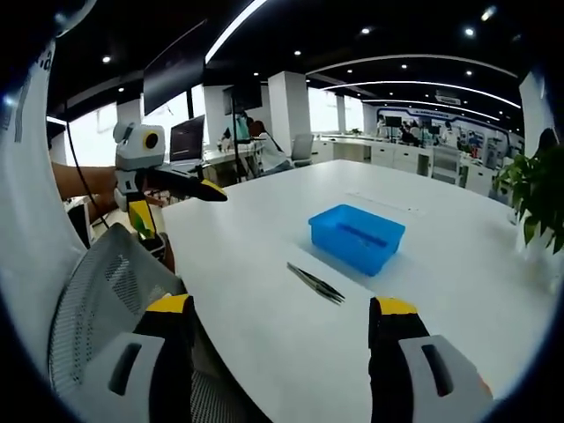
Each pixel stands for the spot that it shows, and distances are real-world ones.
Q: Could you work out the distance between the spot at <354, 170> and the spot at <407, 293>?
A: 83.2 cm
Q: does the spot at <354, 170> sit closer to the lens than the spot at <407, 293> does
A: nope
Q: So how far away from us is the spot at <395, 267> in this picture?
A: 28.7 cm
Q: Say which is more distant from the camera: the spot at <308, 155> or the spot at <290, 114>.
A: the spot at <290, 114>
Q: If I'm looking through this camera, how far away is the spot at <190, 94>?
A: 76.9 cm
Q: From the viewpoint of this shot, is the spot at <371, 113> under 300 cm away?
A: nope
